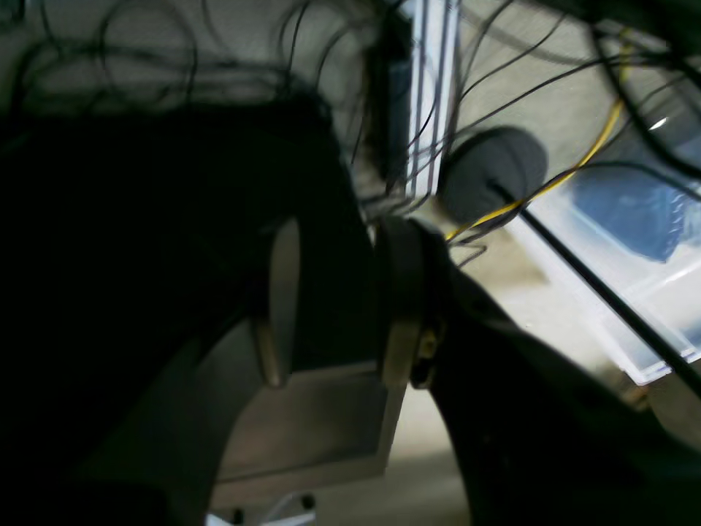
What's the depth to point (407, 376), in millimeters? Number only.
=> 94
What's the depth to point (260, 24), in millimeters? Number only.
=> 375
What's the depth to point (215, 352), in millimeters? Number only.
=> 75
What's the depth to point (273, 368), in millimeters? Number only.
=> 94
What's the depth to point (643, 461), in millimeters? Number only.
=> 47
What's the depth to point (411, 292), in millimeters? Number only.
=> 86
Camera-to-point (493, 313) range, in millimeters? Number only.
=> 80
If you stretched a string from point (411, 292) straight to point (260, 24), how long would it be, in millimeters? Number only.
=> 384
